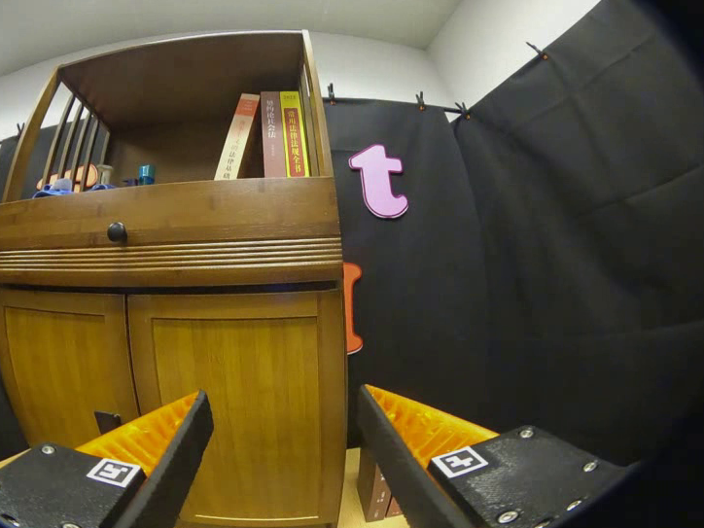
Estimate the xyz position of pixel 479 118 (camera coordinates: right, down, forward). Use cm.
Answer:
(59.2, -67.1, 112.9)

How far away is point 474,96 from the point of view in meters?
1.71

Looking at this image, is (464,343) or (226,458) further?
(464,343)

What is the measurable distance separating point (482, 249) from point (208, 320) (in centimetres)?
98.5

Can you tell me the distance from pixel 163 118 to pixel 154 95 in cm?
11.8

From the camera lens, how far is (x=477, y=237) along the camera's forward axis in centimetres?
107.8

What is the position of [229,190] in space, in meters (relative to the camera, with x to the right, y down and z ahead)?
(-0.155, -0.109, 0.371)

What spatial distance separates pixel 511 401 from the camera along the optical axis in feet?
2.85

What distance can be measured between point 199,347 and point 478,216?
1.07 meters

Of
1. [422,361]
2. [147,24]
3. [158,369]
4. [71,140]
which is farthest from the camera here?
[147,24]

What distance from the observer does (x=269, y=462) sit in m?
0.36

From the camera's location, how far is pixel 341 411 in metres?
0.39

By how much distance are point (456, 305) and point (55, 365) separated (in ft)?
3.49

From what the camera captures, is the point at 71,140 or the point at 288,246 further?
the point at 71,140

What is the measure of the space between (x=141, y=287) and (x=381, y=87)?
2019 millimetres

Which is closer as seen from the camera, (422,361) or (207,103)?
(207,103)

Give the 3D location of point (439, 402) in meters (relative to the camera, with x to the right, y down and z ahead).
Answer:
(0.326, 0.526, 0.953)

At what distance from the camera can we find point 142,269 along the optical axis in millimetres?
318

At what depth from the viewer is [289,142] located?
572mm

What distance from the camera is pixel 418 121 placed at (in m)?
1.17

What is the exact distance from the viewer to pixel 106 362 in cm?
30.4

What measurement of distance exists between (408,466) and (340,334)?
1.049ft

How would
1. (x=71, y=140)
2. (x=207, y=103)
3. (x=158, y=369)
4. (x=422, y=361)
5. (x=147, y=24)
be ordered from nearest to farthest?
(x=158, y=369), (x=71, y=140), (x=207, y=103), (x=422, y=361), (x=147, y=24)
